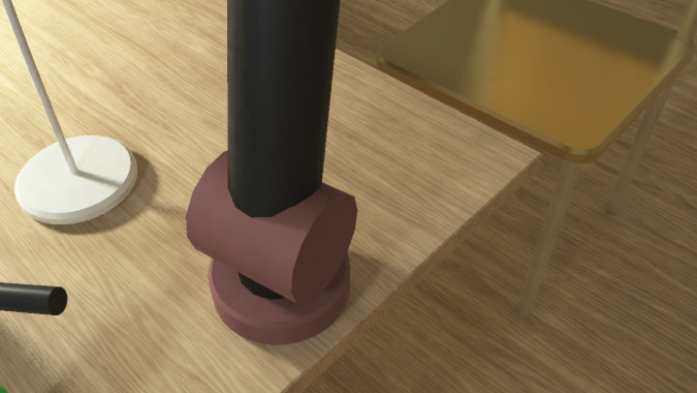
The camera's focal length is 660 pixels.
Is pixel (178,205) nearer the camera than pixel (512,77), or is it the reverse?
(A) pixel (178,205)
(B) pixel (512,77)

A

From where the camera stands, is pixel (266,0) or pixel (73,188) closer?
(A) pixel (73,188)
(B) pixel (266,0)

B

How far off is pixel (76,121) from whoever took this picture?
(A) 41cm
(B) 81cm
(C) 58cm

B

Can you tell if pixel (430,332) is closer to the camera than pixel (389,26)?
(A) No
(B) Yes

B

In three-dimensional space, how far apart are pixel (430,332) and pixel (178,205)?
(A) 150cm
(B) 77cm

B

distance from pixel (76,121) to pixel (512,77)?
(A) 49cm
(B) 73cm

B

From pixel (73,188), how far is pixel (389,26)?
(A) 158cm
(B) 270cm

A

